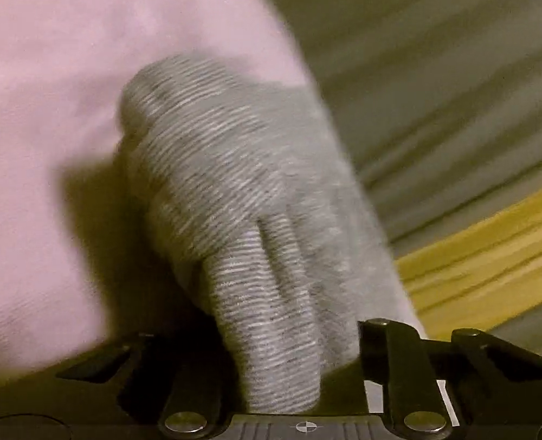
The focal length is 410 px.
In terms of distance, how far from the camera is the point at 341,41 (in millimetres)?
1125

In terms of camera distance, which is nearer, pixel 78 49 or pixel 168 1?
pixel 78 49

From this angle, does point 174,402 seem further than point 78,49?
No

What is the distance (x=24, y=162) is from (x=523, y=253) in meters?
1.213

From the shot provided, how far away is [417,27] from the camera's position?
1020 millimetres

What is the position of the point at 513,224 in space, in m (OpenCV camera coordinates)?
(0.686, 0.017, 1.016)

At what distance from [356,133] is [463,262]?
19.50 inches

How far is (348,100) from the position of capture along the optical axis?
3.759 feet

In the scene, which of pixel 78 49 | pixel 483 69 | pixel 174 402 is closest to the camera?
pixel 174 402

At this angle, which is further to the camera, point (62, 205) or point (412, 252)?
point (412, 252)

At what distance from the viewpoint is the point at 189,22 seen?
28.9cm

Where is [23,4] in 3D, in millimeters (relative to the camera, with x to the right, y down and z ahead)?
(-123, -102, 150)

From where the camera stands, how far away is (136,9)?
23.3cm

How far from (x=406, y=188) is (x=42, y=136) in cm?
108.6

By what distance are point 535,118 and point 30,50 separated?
3.747ft

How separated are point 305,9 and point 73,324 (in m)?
1.252

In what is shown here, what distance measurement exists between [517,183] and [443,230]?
25.7cm

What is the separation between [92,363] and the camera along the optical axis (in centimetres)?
8.1

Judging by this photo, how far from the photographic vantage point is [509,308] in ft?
3.482

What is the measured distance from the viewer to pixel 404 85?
1067mm

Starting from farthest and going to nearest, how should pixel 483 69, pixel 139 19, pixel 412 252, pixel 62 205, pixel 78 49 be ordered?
pixel 412 252 → pixel 483 69 → pixel 139 19 → pixel 78 49 → pixel 62 205

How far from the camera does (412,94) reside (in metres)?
1.060

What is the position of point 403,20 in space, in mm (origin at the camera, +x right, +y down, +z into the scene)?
(372, -576, 1033)
